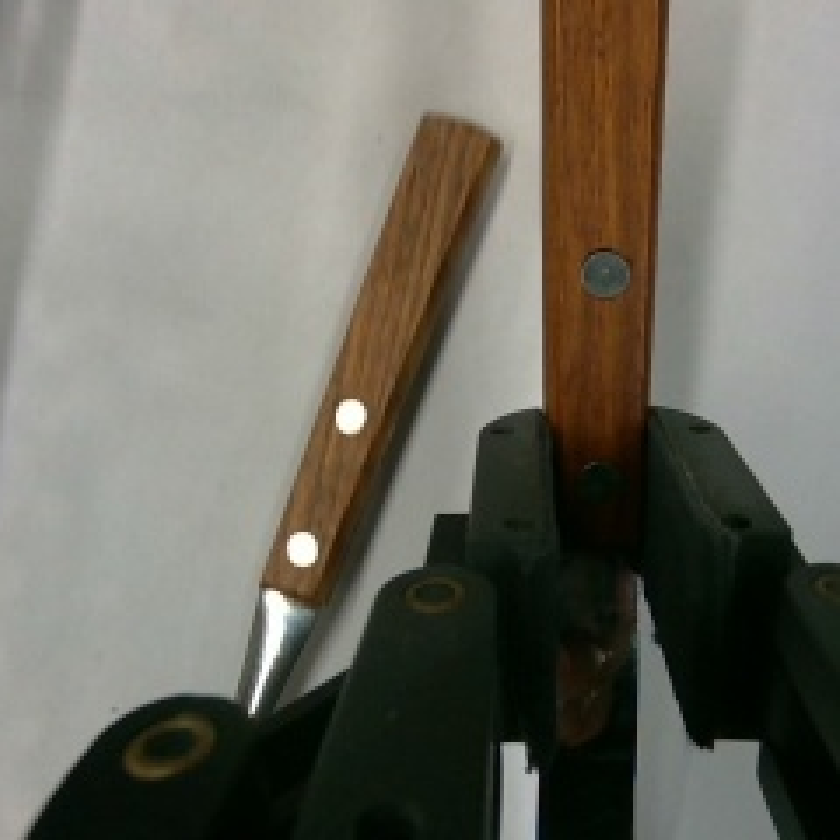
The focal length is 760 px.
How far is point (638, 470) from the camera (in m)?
0.088
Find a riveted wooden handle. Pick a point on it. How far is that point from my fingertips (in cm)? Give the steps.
Where the fingertips would meet: pixel (600, 463), depth ≈ 11.2 cm
Riveted wooden handle: pixel (456, 152), depth ≈ 14.4 cm
Forward = object depth − fingertip depth = 14.4 − 11.2 = 3.2 cm
Right of the fingertips ≈ -2.4 cm
Down from the fingertips ≈ -5.7 cm
Straight-line distance = √(forward² + right² + down²) = √(3.2² + (-2.4)² + (-5.7)²) = 7.0 cm
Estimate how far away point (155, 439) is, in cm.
15.7
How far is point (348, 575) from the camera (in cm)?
15.5
